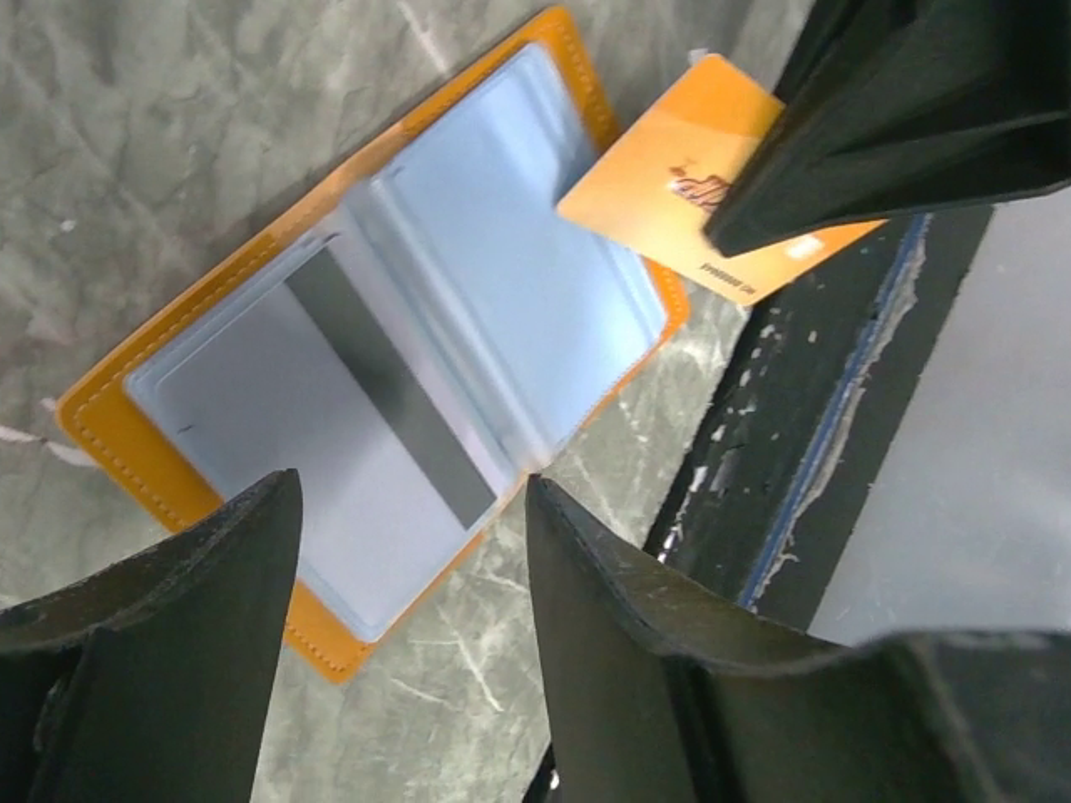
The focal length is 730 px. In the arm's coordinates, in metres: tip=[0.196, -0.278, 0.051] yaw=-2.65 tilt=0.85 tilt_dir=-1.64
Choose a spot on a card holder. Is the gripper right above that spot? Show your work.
Card holder: pixel (405, 342)
Spot straight below the gripper: (351, 455)
Gap right in the picture ≈ 0.015 m
Gap up in the picture ≈ 0.026 m
Picture right, in the arm's axes = (cos(yaw), sin(yaw)) = (cos(-2.65), sin(-2.65)) = (-0.882, -0.472)
Picture up, in the arm's axes = (-sin(yaw), cos(yaw)) = (0.472, -0.882)
Move = gap right × picture right + gap up × picture up = 0.015 × (-0.882, -0.472) + 0.026 × (0.472, -0.882) = (-0.001, -0.030) m
New position = tip + move = (0.196, -0.278) + (-0.001, -0.030) = (0.195, -0.308) m
Length of the move = √((-0.001)² + (-0.030)²) = 0.030 m
Lined up (within 0.02 m)? 0.030 ≥ 0.02, so no
